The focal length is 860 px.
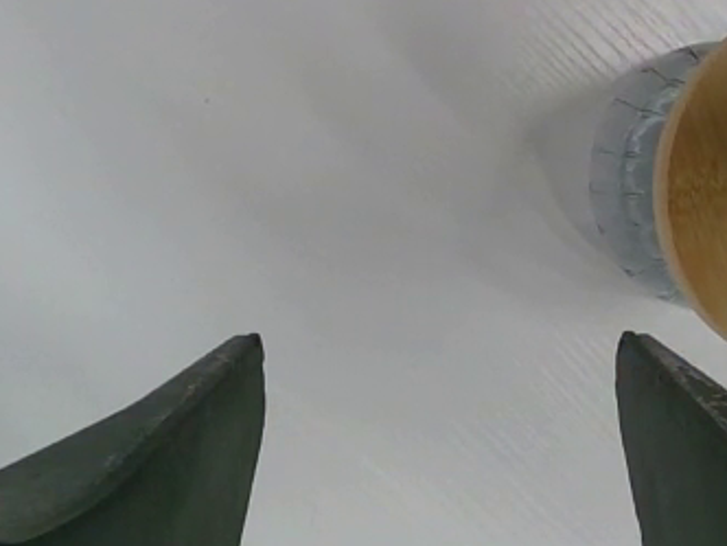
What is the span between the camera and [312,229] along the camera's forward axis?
1.157 feet

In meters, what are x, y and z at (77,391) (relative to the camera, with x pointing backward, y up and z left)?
(-0.357, -0.047, 0.114)

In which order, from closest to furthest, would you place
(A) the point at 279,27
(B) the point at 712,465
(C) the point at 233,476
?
(B) the point at 712,465
(C) the point at 233,476
(A) the point at 279,27

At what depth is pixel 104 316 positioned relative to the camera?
0.354 m

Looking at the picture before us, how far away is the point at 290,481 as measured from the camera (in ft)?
1.192

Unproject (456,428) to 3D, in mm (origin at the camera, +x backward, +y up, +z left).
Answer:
(-363, -66, -40)

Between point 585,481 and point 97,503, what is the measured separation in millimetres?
316

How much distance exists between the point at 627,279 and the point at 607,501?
98mm

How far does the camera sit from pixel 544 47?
0.347m

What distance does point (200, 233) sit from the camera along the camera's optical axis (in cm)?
35.2

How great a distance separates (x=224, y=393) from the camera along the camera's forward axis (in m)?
0.126

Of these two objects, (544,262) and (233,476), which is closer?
(233,476)

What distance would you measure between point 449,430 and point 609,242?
0.104m

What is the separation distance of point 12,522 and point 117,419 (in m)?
0.034

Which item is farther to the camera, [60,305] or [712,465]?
[60,305]

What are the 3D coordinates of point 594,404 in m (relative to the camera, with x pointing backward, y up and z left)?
(-0.364, -0.057, -0.100)

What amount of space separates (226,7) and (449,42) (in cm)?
9.0

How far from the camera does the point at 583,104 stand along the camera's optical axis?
0.350m

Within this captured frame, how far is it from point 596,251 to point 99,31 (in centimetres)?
21.9

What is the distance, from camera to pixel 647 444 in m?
0.126

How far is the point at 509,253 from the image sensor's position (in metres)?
0.356

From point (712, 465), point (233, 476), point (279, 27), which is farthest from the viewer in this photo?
point (279, 27)

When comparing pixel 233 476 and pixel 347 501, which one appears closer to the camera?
pixel 233 476
